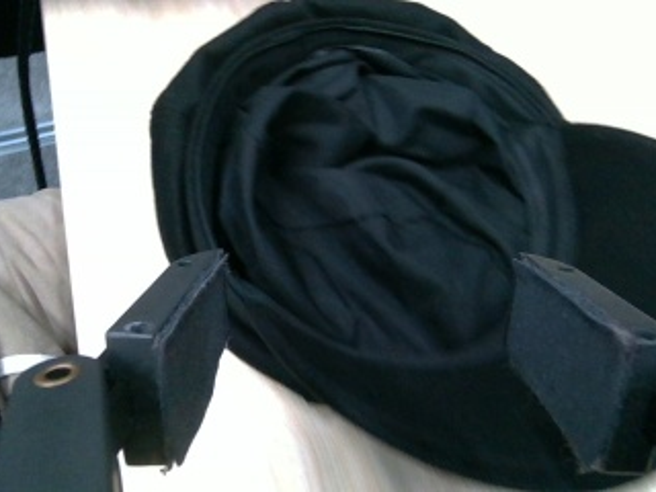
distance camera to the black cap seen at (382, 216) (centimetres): 22
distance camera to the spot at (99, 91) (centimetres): 29
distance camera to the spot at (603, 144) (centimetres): 23
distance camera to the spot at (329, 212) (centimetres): 22
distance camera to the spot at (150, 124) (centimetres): 22
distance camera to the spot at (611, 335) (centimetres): 7
